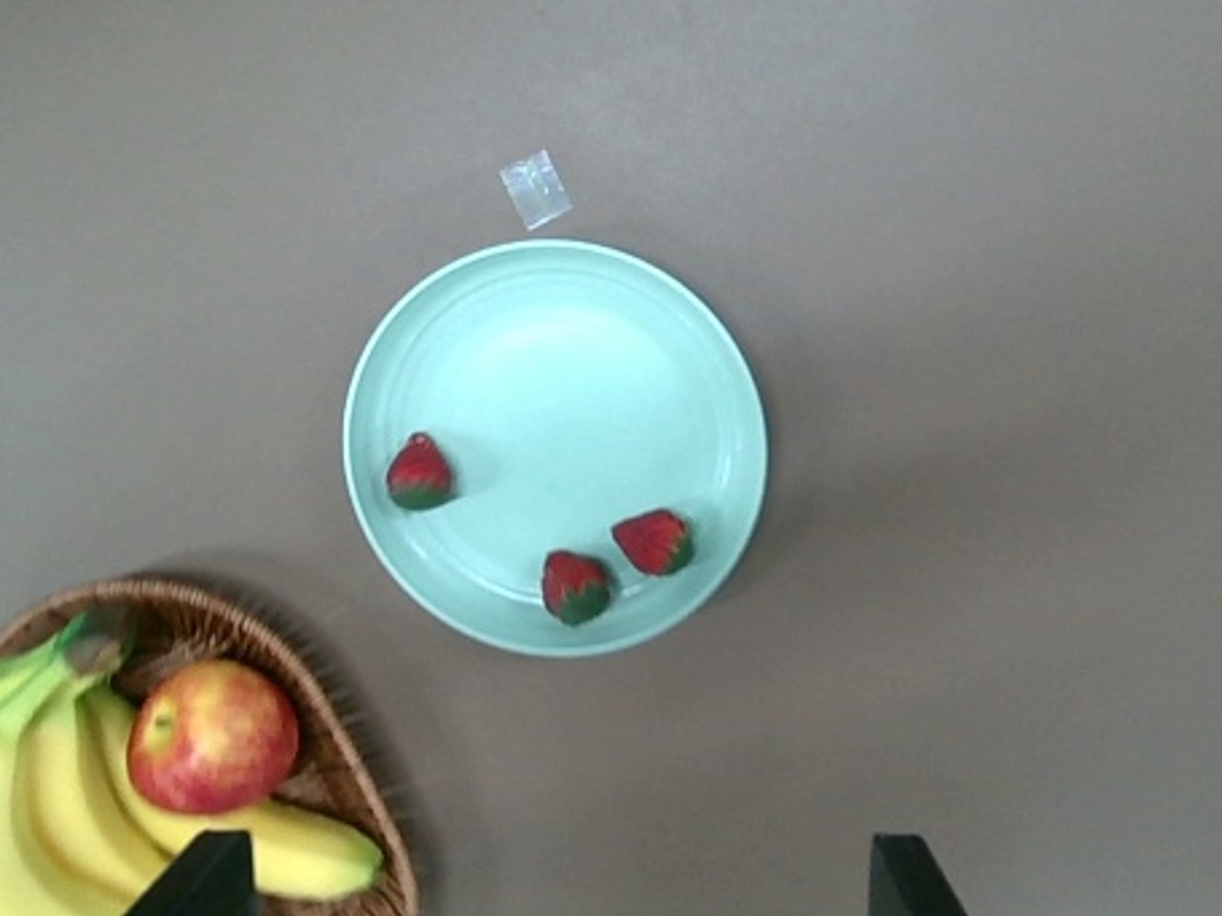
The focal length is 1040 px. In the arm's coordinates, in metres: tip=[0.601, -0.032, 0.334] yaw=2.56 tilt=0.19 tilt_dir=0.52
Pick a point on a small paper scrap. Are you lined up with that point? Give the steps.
Small paper scrap: pixel (535, 192)
Going straight down, the gripper lands at: (672, 411)
Error right in the picture ≈ -0.063 m
Error up in the picture ≈ 0.101 m
Picture right, in the arm's axes = (cos(yaw), sin(yaw)) = (cos(2.56), sin(2.56)) = (-0.836, 0.549)
Picture up, in the arm's axes = (-sin(yaw), cos(yaw)) = (-0.549, -0.836)
Move = error right × picture right + error up × picture up = -0.063 × (-0.836, 0.549) + 0.101 × (-0.549, -0.836) = (-0.003, -0.119) m
New position = tip + move = (0.601, -0.032) + (-0.003, -0.119) = (0.598, -0.151) m
Length of the move = √((-0.003)² + (-0.119)²) = 0.119 m
Lined up (within 0.02 m)? 0.119 ≥ 0.02, so no
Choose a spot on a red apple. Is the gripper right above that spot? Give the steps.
Red apple: pixel (213, 737)
Going straight down, the gripper lands at: (672, 411)
Error right in the picture ≈ -0.209 m
Error up in the picture ≈ -0.140 m
Picture right, in the arm's axes = (cos(yaw), sin(yaw)) = (cos(2.56), sin(2.56)) = (-0.836, 0.549)
Picture up, in the arm's axes = (-sin(yaw), cos(yaw)) = (-0.549, -0.836)
Move = error right × picture right + error up × picture up = -0.209 × (-0.836, 0.549) + (-0.140) × (-0.549, -0.836) = (0.252, 0.002) m
New position = tip + move = (0.601, -0.032) + (0.252, 0.002) = (0.853, -0.030) m
Length of the move = √(0.252² + 0.002²) = 0.252 m
Lined up (within 0.02 m)? 0.252 ≥ 0.02, so no
